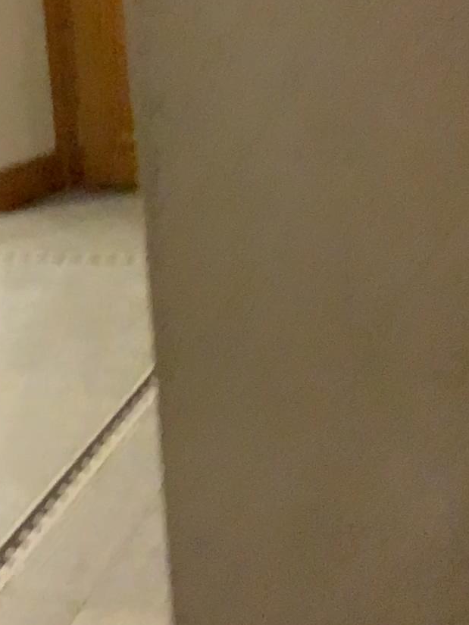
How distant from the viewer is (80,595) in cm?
270

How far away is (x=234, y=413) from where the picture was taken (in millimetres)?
1640

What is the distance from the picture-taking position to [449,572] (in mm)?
1629

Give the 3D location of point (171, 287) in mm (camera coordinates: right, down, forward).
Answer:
(-84, -33, 1610)

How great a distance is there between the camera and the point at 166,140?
155 cm

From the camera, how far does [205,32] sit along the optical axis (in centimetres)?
149

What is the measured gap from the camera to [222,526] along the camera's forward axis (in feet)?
5.58

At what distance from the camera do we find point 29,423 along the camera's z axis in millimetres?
3631

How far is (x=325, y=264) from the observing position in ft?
5.07

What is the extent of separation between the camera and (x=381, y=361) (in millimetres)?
1568
